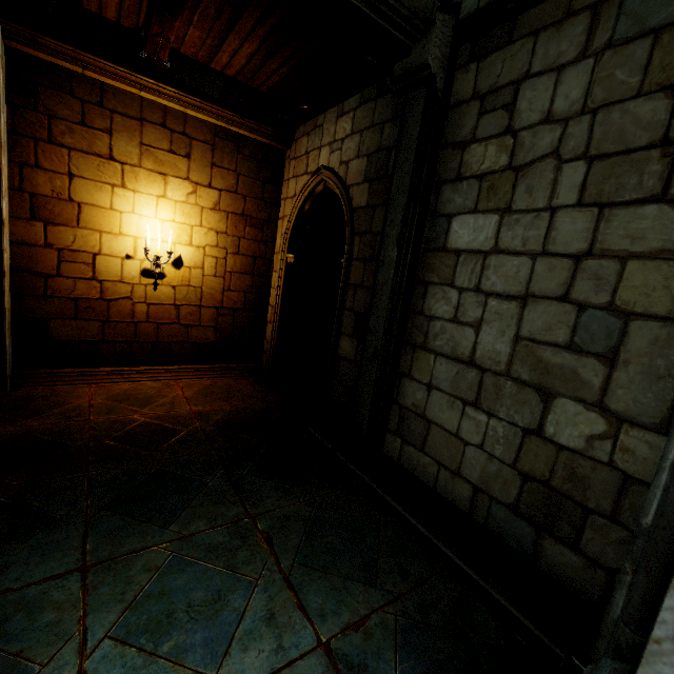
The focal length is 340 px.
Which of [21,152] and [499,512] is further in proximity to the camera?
[21,152]

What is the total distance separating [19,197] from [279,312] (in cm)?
411

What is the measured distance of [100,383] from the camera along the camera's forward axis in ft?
18.1

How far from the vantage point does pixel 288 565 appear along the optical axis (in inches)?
106

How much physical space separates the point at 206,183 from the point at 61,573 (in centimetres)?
564

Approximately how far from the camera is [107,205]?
5230 millimetres

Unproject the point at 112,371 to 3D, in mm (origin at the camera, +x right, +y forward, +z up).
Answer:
(-3802, 5699, -579)

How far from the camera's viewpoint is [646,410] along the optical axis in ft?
7.40

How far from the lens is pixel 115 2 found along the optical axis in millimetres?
4223

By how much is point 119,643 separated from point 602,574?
3238 mm

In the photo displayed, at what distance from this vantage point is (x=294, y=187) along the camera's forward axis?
20.6 feet

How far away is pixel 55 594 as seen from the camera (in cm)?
221

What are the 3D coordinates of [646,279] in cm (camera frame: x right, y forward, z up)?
(208, 227, 39)

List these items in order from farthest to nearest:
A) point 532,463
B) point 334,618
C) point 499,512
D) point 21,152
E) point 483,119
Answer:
point 21,152 → point 483,119 → point 499,512 → point 532,463 → point 334,618

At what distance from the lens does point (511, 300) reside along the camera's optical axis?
301 centimetres

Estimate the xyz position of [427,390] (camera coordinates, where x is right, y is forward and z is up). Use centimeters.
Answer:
(100, 374, -59)

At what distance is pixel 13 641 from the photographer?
6.31 feet

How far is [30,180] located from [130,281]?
176 centimetres

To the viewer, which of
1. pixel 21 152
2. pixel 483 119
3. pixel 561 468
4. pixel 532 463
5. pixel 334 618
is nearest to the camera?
pixel 334 618

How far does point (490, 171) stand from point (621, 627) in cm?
330

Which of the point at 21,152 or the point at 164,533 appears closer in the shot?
the point at 164,533

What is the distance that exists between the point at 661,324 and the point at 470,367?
1.43 m

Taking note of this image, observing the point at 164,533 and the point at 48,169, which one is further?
the point at 48,169
